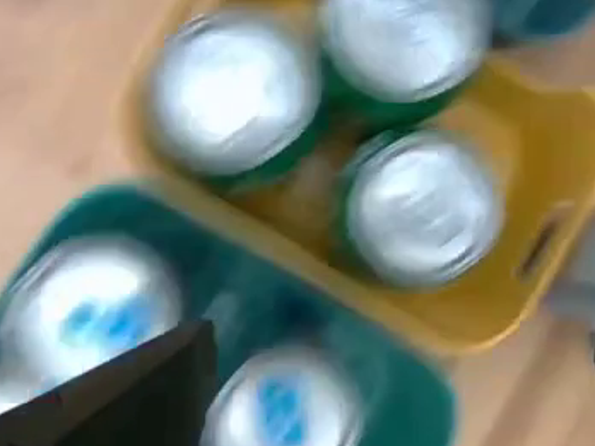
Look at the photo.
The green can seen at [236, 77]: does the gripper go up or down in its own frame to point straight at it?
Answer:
Up
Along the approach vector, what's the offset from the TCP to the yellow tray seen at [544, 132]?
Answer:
0.211m
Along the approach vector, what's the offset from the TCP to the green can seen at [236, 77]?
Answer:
0.108m
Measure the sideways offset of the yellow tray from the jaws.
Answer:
Right: 0.090m
